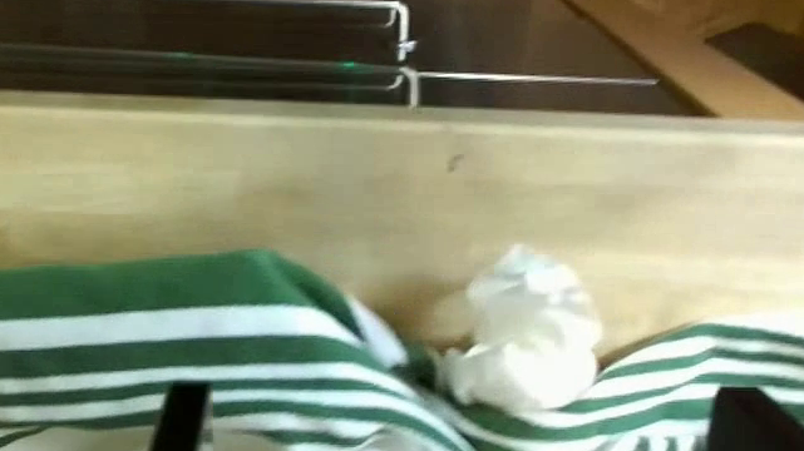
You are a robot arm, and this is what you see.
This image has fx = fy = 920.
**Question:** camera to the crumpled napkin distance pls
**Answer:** 14.6 inches

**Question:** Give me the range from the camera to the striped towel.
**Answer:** 14.4 inches

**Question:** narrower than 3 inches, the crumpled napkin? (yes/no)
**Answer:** yes

